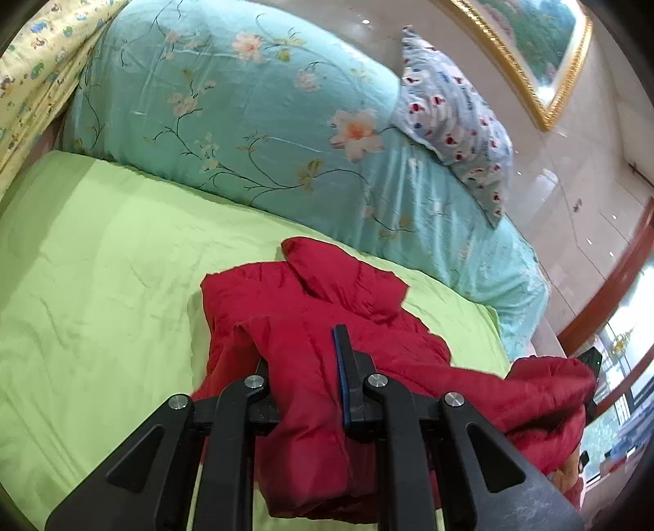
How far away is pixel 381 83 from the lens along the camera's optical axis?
0.350 meters

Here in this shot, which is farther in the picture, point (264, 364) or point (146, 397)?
point (146, 397)

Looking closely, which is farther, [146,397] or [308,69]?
[308,69]

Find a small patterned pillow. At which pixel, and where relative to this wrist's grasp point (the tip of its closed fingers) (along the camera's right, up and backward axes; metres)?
(454, 123), offset (0.285, 0.333, -0.270)

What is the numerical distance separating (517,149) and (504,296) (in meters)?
0.547

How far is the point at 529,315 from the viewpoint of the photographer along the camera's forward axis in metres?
0.778

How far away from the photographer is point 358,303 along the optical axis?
0.413m

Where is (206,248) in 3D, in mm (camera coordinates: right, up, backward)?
(-167, 28, -352)

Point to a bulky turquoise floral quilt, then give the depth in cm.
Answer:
(245, 114), 33.3 cm

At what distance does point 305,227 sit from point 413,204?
0.234m

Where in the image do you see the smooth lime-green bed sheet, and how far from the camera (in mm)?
(102, 262), 236 mm

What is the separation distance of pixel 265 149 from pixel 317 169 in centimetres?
10.1

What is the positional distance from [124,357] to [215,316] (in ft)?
0.396

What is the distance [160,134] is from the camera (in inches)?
12.55

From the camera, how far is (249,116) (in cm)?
33.6

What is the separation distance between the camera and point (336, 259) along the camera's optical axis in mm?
416

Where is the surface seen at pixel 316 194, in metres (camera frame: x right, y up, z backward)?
(-0.002, 0.137, -0.462)

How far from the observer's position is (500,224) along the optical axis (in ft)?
2.158

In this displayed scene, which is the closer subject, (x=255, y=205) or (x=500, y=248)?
(x=255, y=205)

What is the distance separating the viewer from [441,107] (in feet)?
1.232
